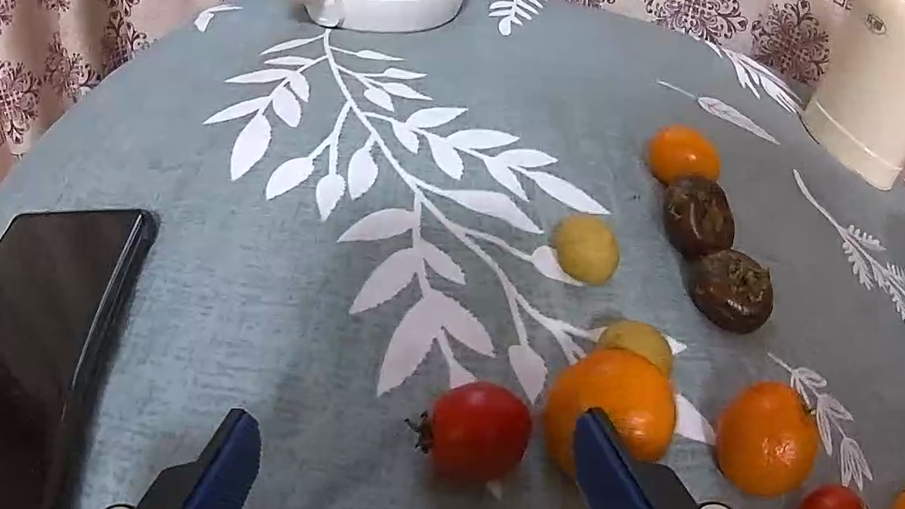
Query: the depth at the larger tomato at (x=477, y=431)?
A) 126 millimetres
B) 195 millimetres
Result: A
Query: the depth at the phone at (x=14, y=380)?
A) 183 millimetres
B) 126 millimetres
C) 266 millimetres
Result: B
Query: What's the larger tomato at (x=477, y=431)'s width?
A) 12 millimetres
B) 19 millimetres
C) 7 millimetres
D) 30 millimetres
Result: D
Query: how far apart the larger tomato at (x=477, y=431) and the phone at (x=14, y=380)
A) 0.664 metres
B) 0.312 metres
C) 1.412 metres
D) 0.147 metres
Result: D
